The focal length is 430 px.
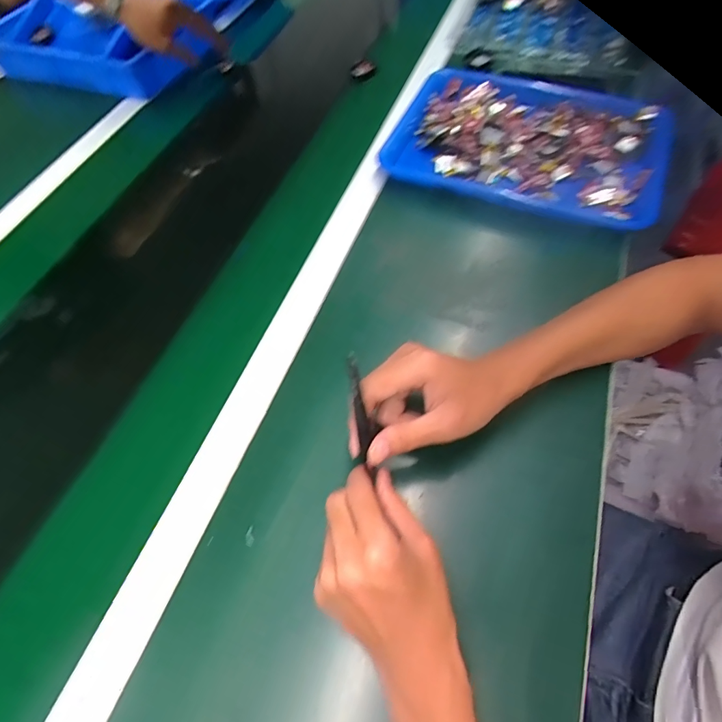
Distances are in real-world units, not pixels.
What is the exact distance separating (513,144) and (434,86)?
0.148 meters

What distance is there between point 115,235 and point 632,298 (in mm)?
1123

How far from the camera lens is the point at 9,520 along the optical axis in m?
0.735

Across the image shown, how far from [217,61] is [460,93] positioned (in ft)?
1.334

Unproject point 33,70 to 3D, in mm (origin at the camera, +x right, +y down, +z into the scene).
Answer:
(-546, -484, 713)

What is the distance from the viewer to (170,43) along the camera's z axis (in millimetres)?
644

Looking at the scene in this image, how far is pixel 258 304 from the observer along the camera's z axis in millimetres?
1255

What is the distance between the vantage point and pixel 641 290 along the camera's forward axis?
38.2 cm

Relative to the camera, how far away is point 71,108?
0.726 m

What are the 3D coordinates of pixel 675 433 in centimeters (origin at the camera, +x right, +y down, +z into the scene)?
(62.2, 14.3, 84.7)

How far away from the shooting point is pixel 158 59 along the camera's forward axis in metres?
0.659

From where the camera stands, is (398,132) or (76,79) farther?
(76,79)

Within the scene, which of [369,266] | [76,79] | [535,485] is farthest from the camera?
[76,79]

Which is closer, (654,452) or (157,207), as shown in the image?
(654,452)

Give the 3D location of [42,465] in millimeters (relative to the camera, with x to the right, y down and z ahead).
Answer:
(-641, 211, 861)

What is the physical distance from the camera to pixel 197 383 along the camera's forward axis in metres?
1.340

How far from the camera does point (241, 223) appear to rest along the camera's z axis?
1078 mm

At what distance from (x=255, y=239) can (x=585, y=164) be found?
80.7 cm

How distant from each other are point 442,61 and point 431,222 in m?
0.463

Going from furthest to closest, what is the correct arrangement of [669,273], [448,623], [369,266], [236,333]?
[236,333] → [369,266] → [669,273] → [448,623]

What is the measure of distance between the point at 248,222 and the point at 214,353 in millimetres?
449

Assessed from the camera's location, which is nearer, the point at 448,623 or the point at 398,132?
the point at 448,623

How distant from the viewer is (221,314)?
127.2cm
